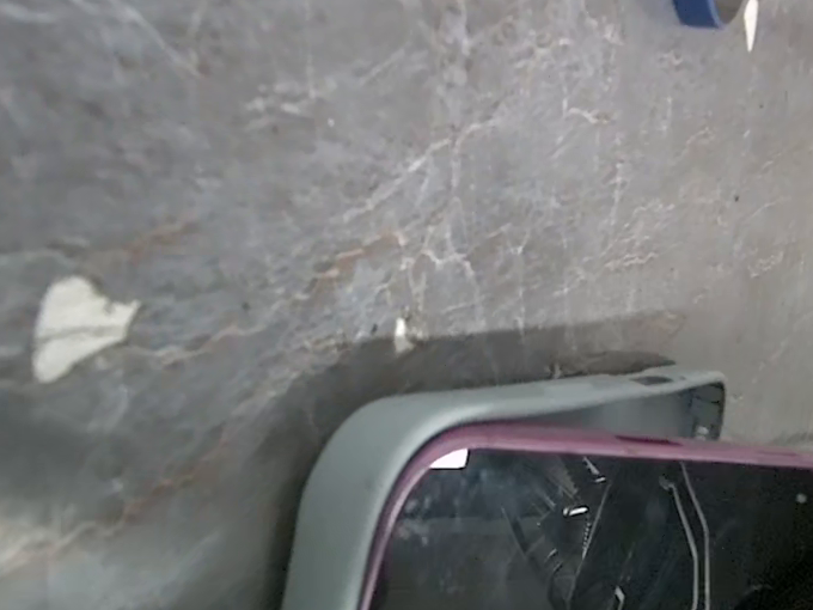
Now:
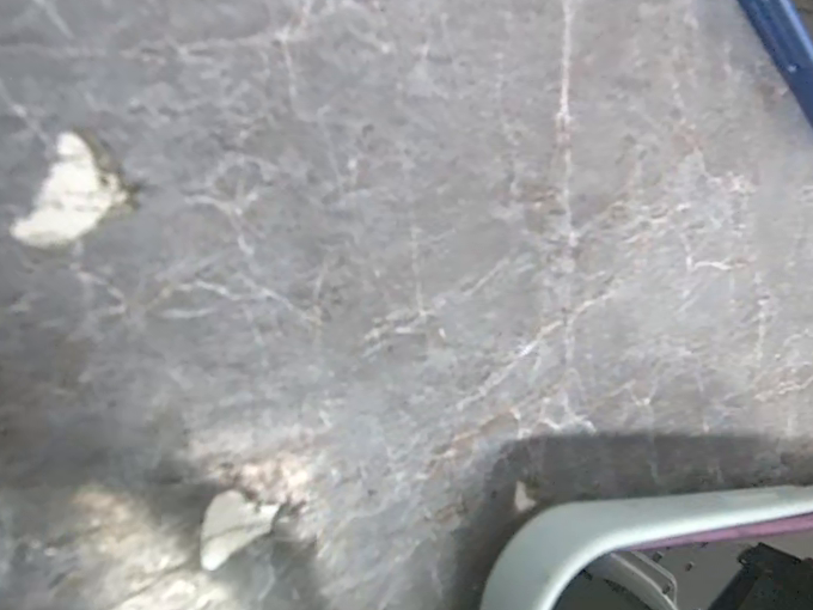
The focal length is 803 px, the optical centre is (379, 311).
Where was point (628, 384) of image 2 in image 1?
[504, 227]
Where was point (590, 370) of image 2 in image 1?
[472, 203]
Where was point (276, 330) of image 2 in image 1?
[142, 70]
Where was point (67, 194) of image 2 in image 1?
out of view
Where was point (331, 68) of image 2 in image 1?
out of view
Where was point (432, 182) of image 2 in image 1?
out of view
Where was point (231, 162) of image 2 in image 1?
out of view
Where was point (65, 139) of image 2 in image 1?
out of view
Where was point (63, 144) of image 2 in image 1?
out of view
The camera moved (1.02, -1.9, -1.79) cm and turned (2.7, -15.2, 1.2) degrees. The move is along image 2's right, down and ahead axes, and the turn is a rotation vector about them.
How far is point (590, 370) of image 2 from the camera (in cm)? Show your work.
In image 1: (472, 203)
Lens distortion: small
Without the rotation = (472, 203) rotated by (-2.7, 15.2, -1.2) degrees = (697, 231)
Parallax in y = 231 − 370 = -139 px
Pixels from centre = 231 − 311 = -80 px
Depth = (focal length × move down − pixels from centre × move ahead) ÷ parallax = (803 × (-1.9) − (-80) × (-1.79)) ÷ (-139) = (-1525.7 − 143.2) ÷ (-139) = -1668.9 ÷ (-139) = 12.0 cm
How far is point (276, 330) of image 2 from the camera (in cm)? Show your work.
In image 1: (142, 70)
Lens distortion: small, but non-square pixels can throw off triangulation
Depth by eye ≈ 9.6 cm
